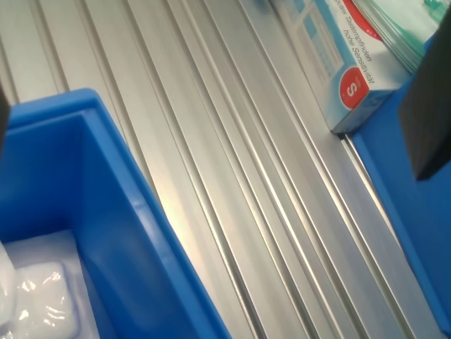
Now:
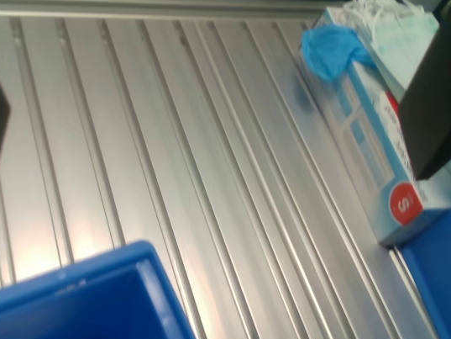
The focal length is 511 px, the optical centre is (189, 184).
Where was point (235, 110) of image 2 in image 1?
[191, 10]
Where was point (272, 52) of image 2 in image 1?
out of view
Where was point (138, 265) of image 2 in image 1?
[83, 112]
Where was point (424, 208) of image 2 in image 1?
[370, 89]
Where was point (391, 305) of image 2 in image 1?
[342, 186]
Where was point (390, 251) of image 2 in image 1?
[342, 140]
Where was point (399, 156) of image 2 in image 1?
[347, 44]
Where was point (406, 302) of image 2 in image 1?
[355, 183]
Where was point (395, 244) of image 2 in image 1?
[346, 132]
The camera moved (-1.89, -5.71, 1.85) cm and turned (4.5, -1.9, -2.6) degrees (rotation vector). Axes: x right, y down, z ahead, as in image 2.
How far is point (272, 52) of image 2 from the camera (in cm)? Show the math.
Same point in image 1: out of view, so can't triangulate
Estimated depth ≈ 55.9 cm
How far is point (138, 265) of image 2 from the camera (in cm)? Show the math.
Same point in image 1: (83, 112)
Lens distortion: small
Corrected for the turn = (83, 112) rotated by (-4.5, 1.9, 2.6) degrees = (104, 149)
Parallax in y = 149 - 265 = -116 px
Pixels from centre = 149 - 184 = -35 px
Depth = (focal length · move down - pixels from centre · move ahead) / parallax = (511 · (-5.71) - (-35) · 1.85) / (-116) = (-2917.81 - (-64.75)) / (-116) = -2853.06 / (-116) = 24.6 cm
